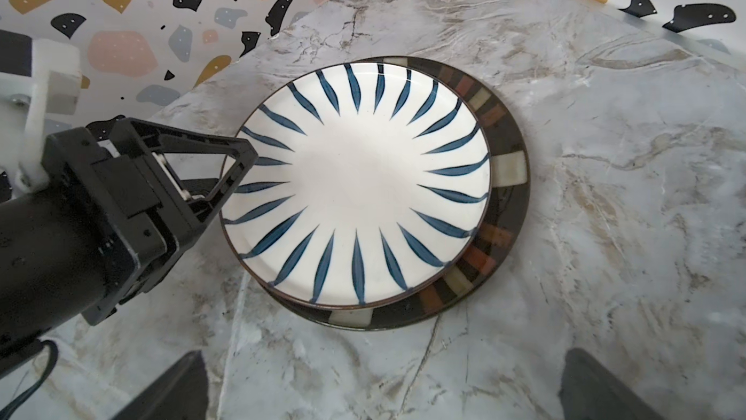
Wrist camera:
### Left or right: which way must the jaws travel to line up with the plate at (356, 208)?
left

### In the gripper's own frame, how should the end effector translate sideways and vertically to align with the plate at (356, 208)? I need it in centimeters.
2.3 centimetres to the left; 5.3 centimetres down

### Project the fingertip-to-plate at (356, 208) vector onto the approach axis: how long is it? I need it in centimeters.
around 15.5 centimetres

